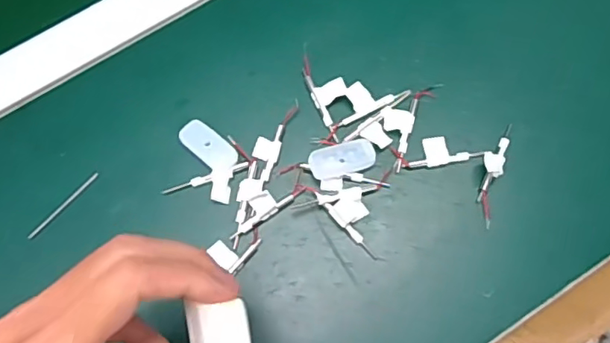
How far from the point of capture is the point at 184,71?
0.39 m

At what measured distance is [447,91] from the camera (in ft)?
1.27

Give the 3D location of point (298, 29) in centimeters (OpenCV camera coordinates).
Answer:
(-0.4, -10.0, 39.8)

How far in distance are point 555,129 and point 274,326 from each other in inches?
8.91

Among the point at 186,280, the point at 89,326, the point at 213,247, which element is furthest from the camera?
the point at 213,247

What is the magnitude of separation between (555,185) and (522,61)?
0.09 m

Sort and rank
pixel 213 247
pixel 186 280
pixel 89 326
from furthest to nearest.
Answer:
pixel 213 247
pixel 186 280
pixel 89 326

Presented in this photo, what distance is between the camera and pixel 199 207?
359mm

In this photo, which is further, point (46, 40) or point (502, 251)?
point (46, 40)

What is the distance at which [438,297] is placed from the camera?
1.150ft

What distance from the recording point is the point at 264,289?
35.2 cm

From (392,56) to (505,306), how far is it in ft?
0.59

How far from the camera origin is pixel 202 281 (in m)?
0.22

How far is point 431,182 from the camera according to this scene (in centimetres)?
36.8

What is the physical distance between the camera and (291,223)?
1.179ft

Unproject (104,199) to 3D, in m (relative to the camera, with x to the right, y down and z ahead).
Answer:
(-0.130, 0.018, 0.367)

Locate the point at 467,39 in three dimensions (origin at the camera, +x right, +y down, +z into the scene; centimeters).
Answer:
(11.6, -9.5, 40.3)

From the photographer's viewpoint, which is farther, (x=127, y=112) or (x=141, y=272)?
(x=127, y=112)

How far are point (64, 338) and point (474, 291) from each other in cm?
24.7

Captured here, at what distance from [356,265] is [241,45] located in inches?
6.77

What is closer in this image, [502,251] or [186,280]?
[186,280]

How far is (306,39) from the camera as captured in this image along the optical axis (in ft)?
1.30

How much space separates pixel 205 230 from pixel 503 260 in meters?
0.19
